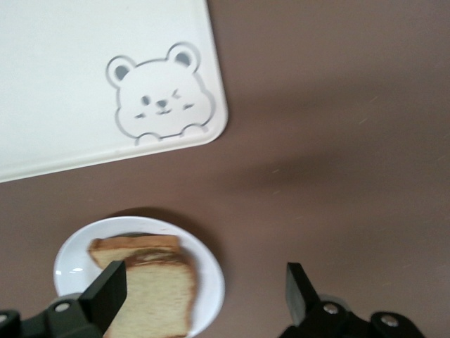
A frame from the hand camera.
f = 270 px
**Question:** Is the plate at pixel 75,270 at a distance of less than 60 cm from the tips of the gripper fingers? Return a boolean.
**Answer:** true

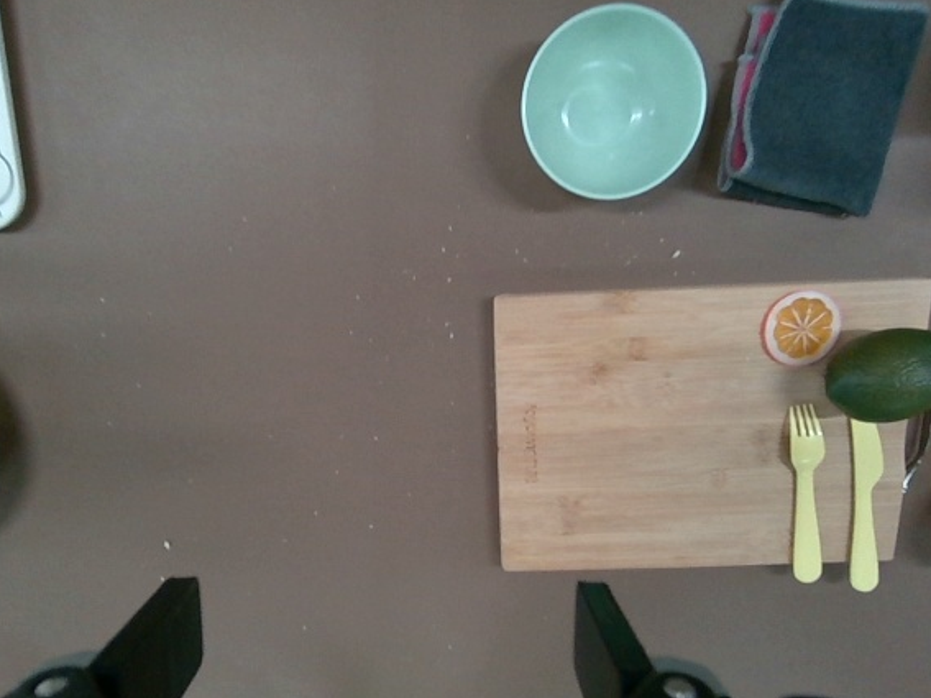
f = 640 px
**Question:** Is the cutting board at pixel 646,399 at a distance of less than 20 cm from the tips of the gripper fingers? Return a boolean.
**Answer:** false

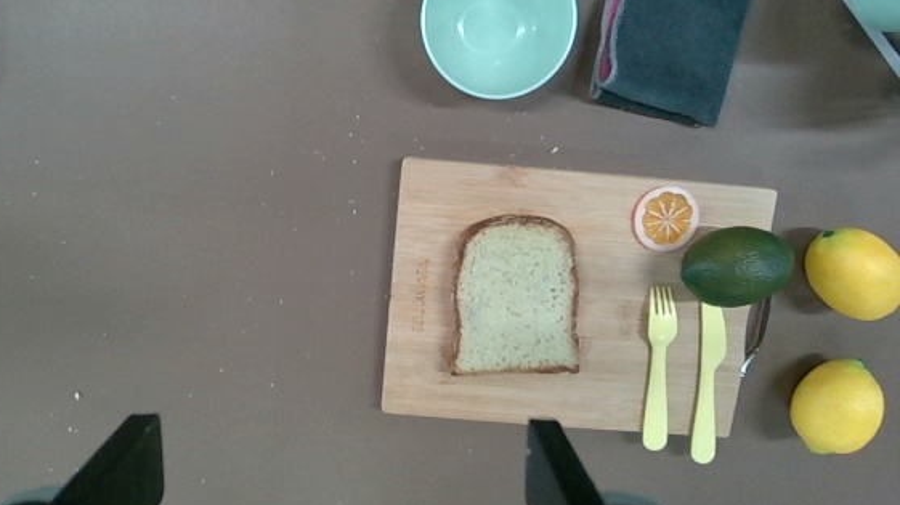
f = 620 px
**Question:** Is the blue bowl at pixel 499,4 at a distance of less than 80 cm from the tips of the gripper fingers? Return a boolean.
**Answer:** true

